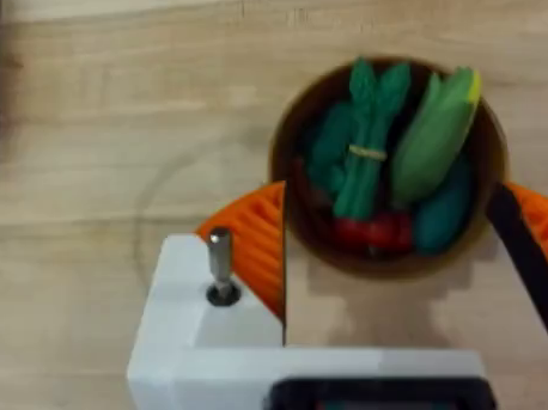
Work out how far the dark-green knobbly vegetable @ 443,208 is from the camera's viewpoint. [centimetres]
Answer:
29.0 centimeters
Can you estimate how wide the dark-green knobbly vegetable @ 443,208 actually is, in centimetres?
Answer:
2.9 centimeters
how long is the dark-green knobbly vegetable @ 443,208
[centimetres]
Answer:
6.0 centimeters
